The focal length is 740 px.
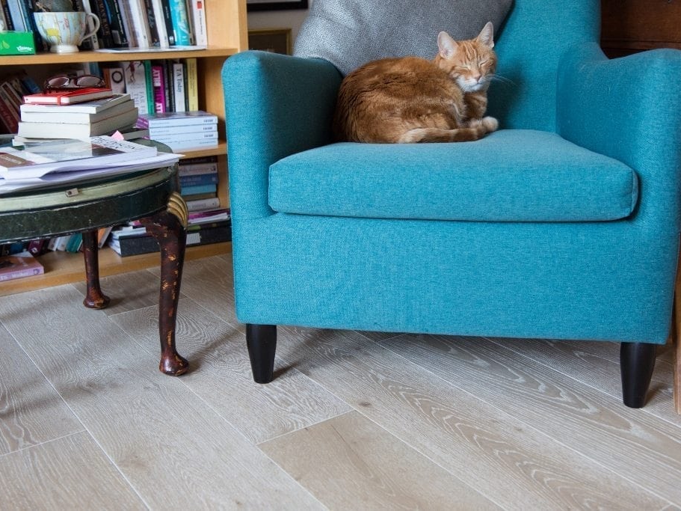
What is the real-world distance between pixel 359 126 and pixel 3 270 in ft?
3.73

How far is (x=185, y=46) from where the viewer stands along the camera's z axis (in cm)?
230

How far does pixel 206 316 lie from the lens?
1974mm

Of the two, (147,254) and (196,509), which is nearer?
(196,509)

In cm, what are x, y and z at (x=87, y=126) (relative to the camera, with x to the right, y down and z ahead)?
(-52, -27, 153)

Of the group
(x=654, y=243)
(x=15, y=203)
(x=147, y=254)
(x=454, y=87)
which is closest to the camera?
(x=15, y=203)

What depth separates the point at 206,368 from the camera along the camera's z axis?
1682mm

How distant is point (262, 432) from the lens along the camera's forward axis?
142 cm

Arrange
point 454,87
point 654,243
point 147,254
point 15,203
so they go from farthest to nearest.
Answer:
point 147,254 → point 454,87 → point 654,243 → point 15,203

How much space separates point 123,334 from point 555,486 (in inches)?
43.5

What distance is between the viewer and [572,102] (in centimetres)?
177

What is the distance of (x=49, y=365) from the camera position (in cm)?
169

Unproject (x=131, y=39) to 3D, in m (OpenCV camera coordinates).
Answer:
(-0.64, -0.66, 2.26)

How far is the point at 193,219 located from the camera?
2.40 meters

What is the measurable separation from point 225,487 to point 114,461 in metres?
0.22

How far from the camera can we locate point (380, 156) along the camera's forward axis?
146cm

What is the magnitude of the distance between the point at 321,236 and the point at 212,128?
987mm

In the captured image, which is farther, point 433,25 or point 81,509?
point 433,25

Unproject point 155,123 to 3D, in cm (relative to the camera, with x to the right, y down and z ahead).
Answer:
(-55, -40, 222)

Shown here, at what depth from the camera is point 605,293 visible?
1429 millimetres

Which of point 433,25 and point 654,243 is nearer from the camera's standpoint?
point 654,243

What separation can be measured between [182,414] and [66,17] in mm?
1188

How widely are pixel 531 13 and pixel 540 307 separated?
1.00 meters
